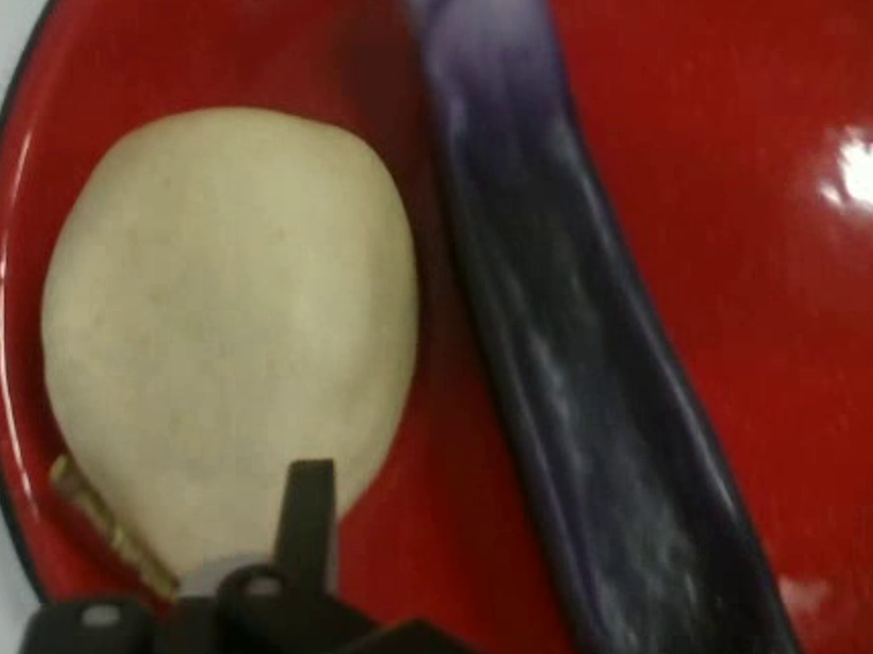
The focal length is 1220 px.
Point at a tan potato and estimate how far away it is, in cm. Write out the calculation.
Location: (238, 328)
Edges: (43, 354), (417, 354)
Size in pixels = 417 - 43 = 374 px
Real size: about 7.1 cm
Depth = focal length * real size / size in pixels = 1220 * 7.1 / 374 = 23.2 cm
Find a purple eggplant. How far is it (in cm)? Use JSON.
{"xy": [561, 258], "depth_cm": 24.6}
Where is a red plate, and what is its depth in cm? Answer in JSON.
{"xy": [845, 35], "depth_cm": 26.5}
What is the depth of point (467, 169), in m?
0.250
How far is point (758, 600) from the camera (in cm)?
23.6
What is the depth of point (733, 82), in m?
0.267
